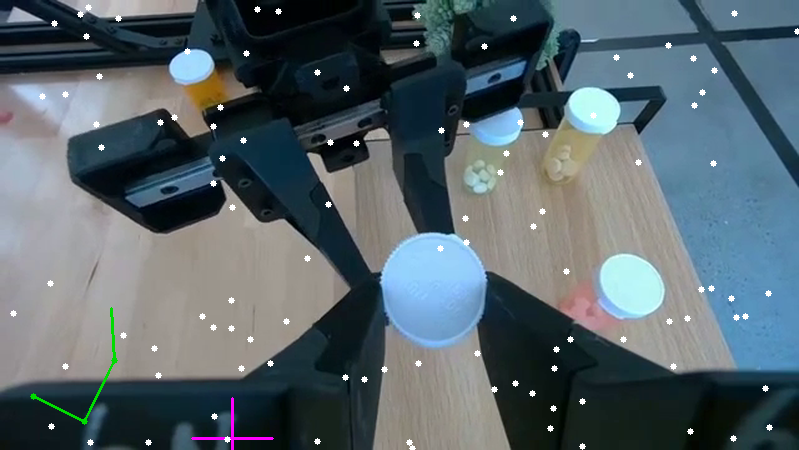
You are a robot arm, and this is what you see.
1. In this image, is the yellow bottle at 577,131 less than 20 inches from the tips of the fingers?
Yes
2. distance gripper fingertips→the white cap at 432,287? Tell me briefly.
Around 0.9 inches to the white cap at 432,287.
